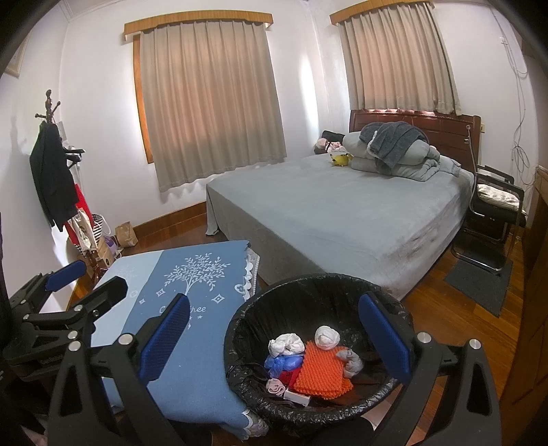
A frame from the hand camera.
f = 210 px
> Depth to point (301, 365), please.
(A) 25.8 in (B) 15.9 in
B
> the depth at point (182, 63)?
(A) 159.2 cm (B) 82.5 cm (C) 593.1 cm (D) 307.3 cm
A
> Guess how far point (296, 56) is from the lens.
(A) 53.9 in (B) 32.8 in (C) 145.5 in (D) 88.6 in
D
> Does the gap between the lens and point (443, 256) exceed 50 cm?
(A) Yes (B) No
A
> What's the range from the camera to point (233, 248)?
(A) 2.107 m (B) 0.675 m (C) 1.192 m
B
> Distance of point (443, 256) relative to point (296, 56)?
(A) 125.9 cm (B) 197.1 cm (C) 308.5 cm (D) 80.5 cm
C
